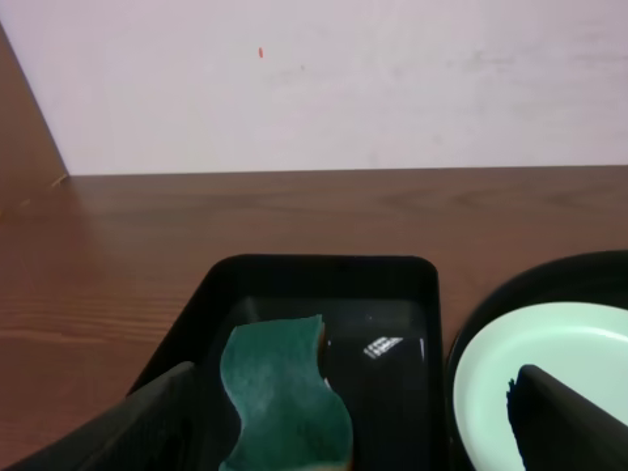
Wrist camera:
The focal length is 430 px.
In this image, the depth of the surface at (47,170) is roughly 68 cm.
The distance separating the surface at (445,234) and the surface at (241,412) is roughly 28 cm.
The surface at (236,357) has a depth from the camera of 29 cm.
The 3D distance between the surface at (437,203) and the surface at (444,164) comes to 11 cm.
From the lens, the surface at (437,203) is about 50 cm away.
